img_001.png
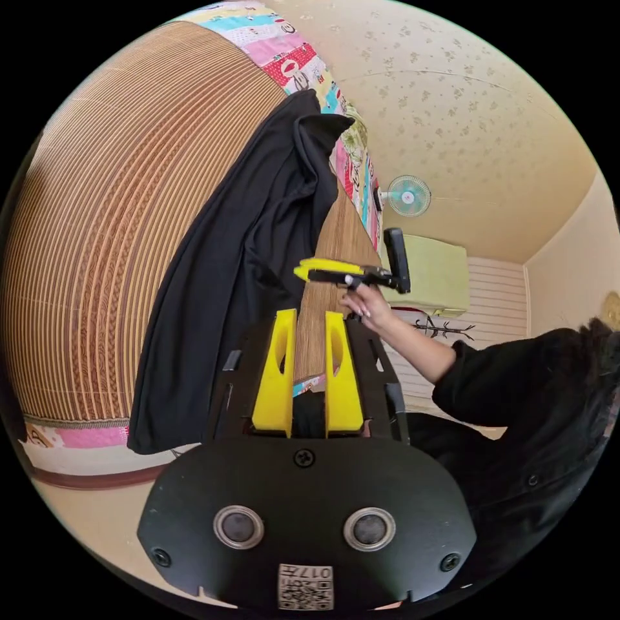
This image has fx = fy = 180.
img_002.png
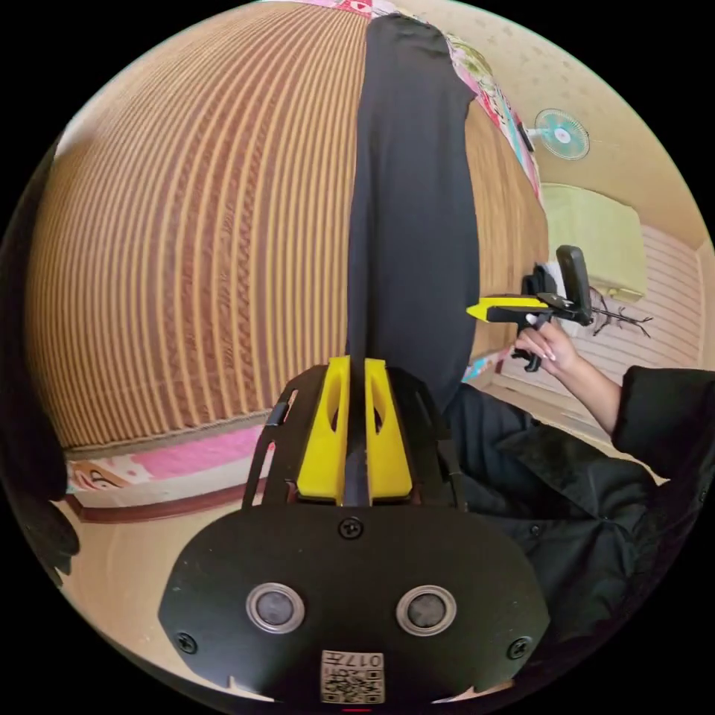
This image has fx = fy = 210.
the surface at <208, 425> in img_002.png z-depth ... 6.2 inches
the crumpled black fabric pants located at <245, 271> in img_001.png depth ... 12.1 inches
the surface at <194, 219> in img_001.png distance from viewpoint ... 8.8 inches
